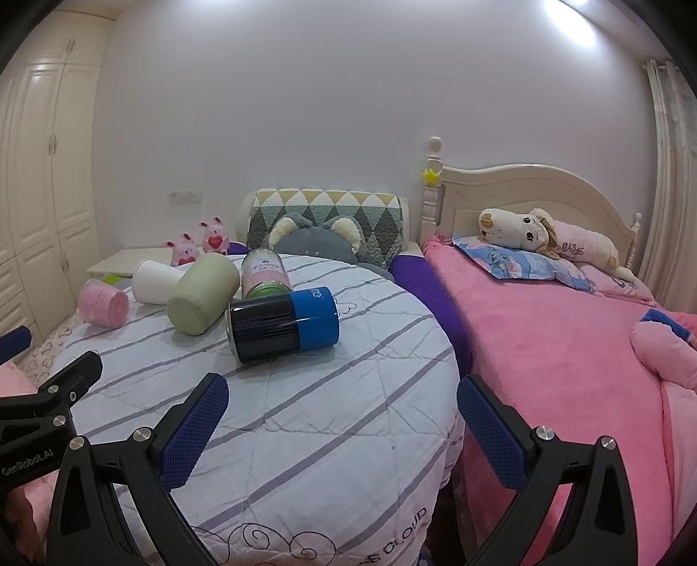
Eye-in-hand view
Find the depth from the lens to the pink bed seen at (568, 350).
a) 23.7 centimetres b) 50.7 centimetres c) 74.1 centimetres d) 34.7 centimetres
b
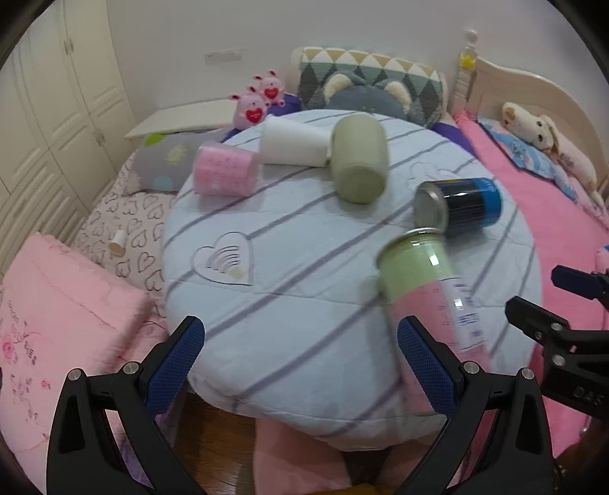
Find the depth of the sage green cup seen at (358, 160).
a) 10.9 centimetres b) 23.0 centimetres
b
